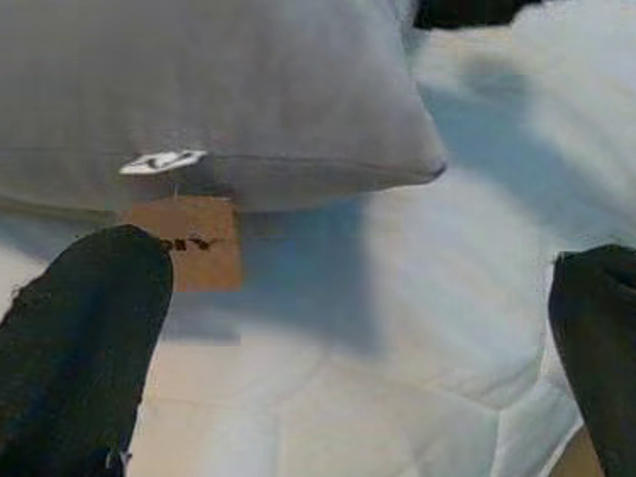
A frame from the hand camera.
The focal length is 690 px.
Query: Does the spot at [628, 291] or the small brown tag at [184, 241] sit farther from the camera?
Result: the small brown tag at [184, 241]
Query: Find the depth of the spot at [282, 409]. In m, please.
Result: 0.288m
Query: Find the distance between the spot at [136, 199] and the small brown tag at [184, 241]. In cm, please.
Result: 2.5cm
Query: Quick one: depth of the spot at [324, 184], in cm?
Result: 23.9cm
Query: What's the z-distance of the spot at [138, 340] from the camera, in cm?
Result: 9.0cm
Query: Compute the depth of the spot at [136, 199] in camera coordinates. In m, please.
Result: 0.262m
